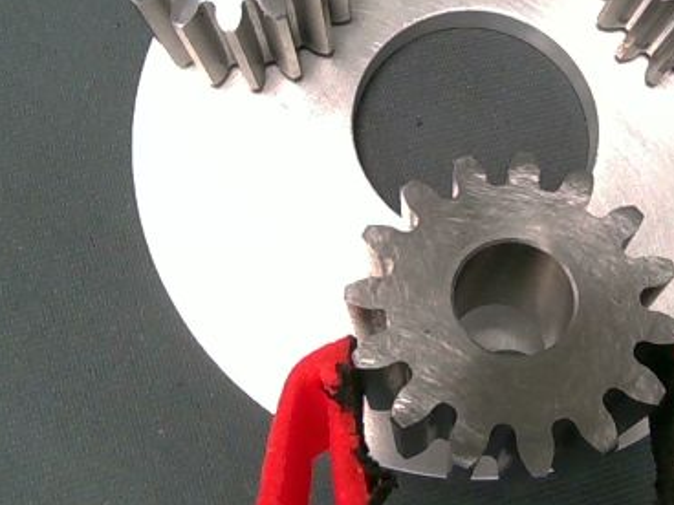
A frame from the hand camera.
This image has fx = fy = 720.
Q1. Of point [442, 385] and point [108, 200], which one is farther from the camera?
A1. My answer is point [108, 200].

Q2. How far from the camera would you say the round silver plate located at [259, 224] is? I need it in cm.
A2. 15.2 cm from the camera.

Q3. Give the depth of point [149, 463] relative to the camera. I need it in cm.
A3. It's roughly 15.5 cm from the lens.

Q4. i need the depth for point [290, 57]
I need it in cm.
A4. Maybe 14.6 cm.

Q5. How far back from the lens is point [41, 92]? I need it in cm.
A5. It's 16.8 cm away.

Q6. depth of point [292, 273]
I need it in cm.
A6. 15.1 cm or so.

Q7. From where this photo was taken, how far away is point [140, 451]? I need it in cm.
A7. Looks like 15.5 cm.

